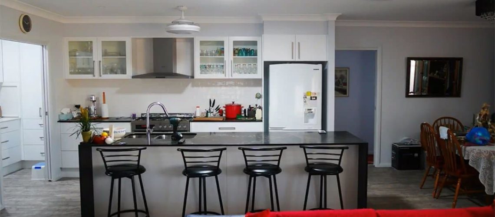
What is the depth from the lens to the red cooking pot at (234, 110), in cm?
527.0
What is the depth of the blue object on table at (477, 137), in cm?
386.9
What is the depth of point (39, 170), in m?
4.94
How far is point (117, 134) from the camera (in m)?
3.57
